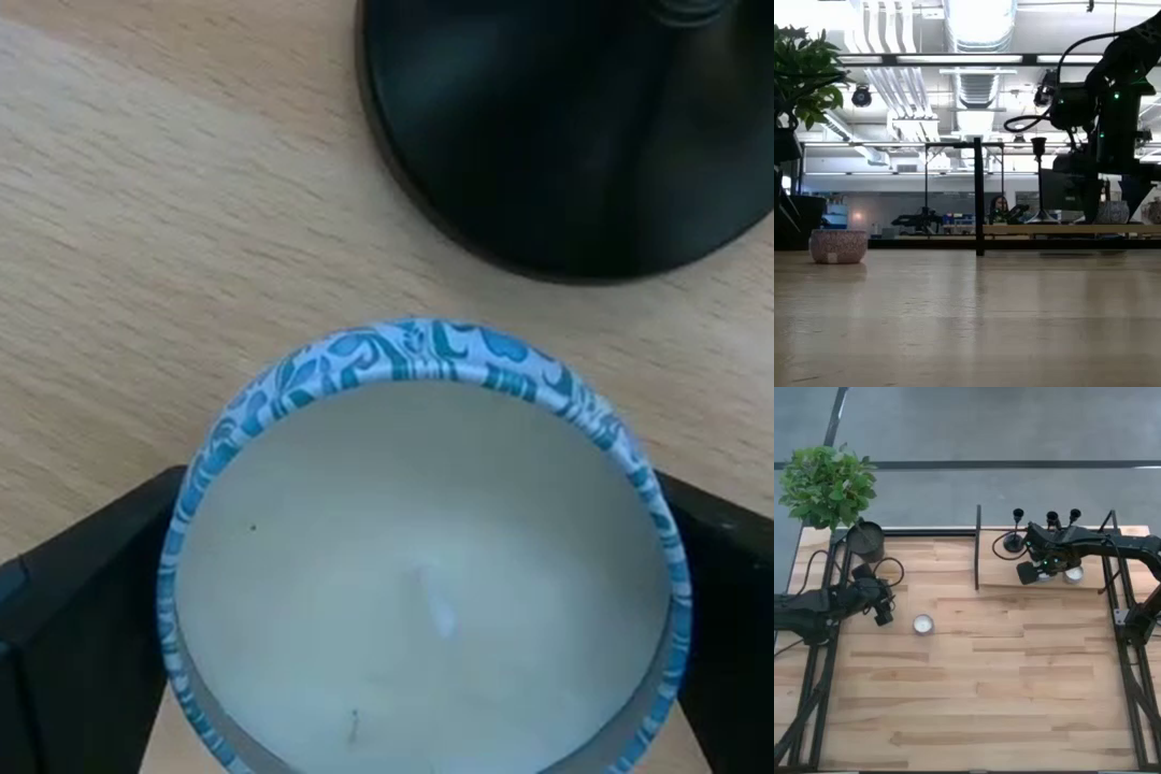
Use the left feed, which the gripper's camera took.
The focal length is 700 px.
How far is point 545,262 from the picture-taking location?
101 millimetres

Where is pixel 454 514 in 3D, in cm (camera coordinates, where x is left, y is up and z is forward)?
(-0.8, -1.5, 8.4)

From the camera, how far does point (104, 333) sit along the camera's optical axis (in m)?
0.108

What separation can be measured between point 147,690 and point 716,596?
0.226ft

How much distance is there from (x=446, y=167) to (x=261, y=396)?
0.044 m

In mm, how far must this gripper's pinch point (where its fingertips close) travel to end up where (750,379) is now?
55

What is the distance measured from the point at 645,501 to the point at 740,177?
49 millimetres

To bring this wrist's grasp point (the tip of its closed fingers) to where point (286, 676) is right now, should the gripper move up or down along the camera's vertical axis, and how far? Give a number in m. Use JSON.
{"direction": "down", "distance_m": 0.019}

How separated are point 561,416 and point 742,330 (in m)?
0.052

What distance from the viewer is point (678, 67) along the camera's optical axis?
91 millimetres

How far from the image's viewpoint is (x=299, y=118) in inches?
4.06

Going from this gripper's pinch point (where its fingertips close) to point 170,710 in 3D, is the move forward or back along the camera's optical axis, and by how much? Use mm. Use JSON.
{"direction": "forward", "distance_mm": 56}

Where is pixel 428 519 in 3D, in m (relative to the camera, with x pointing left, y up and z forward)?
(-0.005, -0.016, 0.084)

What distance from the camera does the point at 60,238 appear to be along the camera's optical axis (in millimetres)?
105

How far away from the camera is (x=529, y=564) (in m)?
0.085

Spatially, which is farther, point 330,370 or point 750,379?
point 750,379

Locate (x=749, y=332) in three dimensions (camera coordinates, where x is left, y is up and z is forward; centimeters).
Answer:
(-5.6, 0.9, 11.1)

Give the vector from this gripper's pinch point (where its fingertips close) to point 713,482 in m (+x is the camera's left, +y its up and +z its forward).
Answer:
(-0.047, 0.002, 0.005)

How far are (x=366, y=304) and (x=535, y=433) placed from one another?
0.040 meters

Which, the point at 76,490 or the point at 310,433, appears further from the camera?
the point at 76,490

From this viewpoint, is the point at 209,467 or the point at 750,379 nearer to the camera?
the point at 209,467

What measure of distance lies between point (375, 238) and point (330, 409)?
0.038 meters

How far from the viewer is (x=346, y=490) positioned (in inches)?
3.25

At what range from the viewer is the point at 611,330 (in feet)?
0.361

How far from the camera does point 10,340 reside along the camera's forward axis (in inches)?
4.23
